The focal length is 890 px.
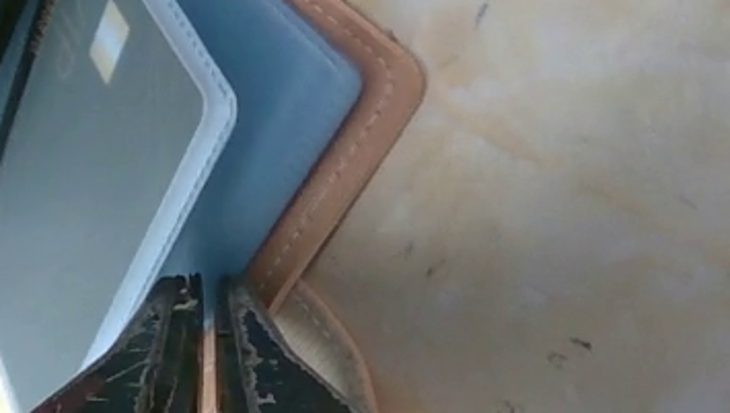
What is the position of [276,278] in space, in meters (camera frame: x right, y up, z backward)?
(-0.015, -0.012, -0.144)

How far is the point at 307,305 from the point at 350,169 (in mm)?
26

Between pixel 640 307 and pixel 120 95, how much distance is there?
0.254 ft

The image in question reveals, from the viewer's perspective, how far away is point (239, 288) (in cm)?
13.3

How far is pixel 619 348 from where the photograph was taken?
0.396 ft

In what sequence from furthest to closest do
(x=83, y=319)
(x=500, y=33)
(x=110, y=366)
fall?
(x=83, y=319) > (x=500, y=33) > (x=110, y=366)

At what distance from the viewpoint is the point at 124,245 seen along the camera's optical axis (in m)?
0.133

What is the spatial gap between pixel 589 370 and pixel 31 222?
0.311 feet

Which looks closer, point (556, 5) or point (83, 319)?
point (556, 5)

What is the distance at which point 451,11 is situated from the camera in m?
0.125

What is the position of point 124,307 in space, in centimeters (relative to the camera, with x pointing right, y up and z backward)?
(-3.7, -1.6, -13.4)

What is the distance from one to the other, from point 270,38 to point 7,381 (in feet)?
0.286

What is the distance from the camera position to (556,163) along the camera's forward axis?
12.1 cm

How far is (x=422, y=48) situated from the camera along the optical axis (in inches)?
5.04

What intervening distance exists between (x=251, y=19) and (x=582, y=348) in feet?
0.213

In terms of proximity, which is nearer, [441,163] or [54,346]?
[441,163]

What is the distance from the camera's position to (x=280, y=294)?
146 millimetres

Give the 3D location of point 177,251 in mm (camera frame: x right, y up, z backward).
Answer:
(-30, -7, -139)

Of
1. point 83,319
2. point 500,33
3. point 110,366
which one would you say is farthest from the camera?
point 83,319

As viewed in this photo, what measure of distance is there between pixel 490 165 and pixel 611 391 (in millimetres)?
33

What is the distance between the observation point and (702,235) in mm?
113

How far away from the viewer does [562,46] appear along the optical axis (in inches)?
4.63
